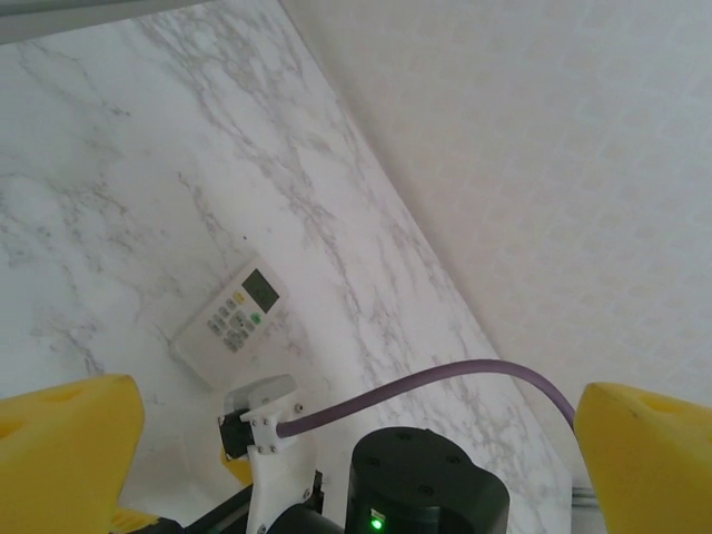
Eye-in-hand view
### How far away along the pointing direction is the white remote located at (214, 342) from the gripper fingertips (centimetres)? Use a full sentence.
Counting only the direction the gripper points, the white remote located at (214, 342) is ahead of the jaw tips by 22.0 cm.

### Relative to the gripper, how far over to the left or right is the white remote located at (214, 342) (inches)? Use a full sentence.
The side offset from the fingertips to the white remote located at (214, 342) works out to 4.9 in to the left.

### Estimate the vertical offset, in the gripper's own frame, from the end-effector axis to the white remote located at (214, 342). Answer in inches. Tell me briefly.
Shift 6.6 in down.

